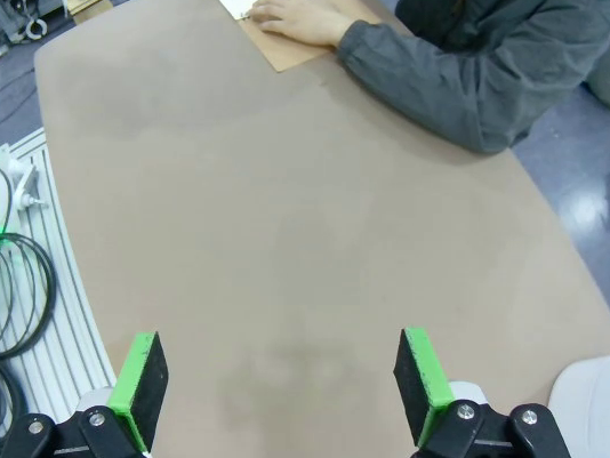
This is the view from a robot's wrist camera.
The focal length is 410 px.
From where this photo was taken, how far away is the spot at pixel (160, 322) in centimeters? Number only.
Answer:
45.1
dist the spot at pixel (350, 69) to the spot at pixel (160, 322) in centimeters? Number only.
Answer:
41.7
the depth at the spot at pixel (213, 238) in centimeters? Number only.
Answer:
48.8
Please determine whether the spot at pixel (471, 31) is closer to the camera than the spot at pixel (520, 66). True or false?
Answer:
False
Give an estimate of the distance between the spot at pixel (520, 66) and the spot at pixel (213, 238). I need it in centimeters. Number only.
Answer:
43.5
